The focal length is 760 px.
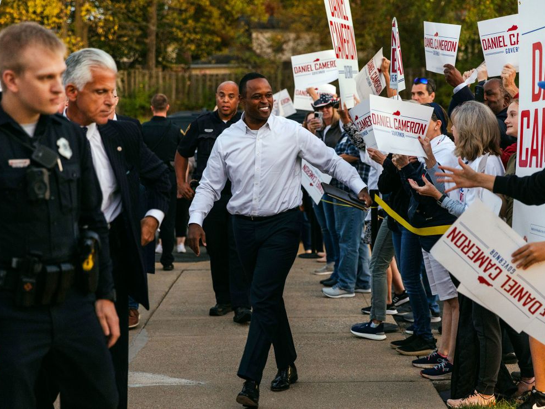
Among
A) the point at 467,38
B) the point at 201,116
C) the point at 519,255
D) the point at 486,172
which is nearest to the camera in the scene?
the point at 519,255

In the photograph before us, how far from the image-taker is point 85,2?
29.8m

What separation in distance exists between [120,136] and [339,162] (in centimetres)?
204

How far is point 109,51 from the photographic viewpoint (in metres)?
37.4

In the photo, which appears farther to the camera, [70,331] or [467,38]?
[467,38]

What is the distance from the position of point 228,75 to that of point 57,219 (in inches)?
1143

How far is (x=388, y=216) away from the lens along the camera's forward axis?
6302 mm

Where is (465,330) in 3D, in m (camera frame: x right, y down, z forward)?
(1.21, 0.79, 4.79)

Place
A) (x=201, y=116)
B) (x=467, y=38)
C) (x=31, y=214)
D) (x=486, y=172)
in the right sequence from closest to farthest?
(x=31, y=214)
(x=486, y=172)
(x=201, y=116)
(x=467, y=38)

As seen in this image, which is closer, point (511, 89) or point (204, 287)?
point (511, 89)

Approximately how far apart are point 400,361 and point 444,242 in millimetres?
2238

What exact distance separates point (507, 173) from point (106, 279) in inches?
113

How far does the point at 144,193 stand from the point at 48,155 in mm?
4831

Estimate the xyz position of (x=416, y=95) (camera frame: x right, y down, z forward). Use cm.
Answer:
(141, -107, 752)

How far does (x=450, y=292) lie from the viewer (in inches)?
215

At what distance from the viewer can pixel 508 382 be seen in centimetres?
499

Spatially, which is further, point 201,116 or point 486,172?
point 201,116

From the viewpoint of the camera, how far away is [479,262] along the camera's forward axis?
3.94 m

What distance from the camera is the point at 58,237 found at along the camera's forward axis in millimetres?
2963

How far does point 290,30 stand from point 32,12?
10.2 metres

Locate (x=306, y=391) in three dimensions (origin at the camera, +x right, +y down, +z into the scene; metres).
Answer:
(0.24, 1.29, 5.28)

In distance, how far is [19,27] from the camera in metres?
2.89

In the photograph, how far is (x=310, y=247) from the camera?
12.0 metres
